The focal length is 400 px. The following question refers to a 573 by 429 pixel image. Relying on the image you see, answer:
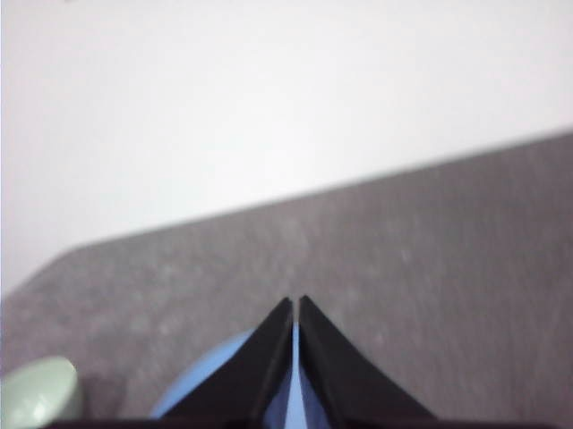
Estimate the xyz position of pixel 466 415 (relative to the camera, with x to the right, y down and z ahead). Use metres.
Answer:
(0.124, 0.146, 0.291)

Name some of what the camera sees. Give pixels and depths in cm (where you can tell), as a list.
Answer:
- green bowl [37, 391]: 46.0 cm
- blue plate [211, 371]

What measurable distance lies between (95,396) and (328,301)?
28.2 cm

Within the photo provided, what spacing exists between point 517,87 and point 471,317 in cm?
43.0

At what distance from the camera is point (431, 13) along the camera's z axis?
606 millimetres

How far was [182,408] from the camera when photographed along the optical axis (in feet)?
0.226

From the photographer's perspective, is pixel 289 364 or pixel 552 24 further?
pixel 552 24

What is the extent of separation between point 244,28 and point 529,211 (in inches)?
20.09

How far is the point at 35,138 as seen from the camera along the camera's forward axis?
862mm

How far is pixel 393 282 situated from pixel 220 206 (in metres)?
0.481

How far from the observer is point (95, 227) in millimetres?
945

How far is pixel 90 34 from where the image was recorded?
732mm

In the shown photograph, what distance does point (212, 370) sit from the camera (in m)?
0.395

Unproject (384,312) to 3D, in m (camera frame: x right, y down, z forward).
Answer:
(0.094, 0.103, 0.418)

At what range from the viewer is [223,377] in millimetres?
78

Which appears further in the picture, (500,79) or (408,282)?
(500,79)

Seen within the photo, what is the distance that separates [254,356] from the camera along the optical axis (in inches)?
3.38

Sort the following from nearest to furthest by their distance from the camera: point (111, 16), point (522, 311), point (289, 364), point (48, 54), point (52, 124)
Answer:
point (289, 364)
point (522, 311)
point (111, 16)
point (48, 54)
point (52, 124)
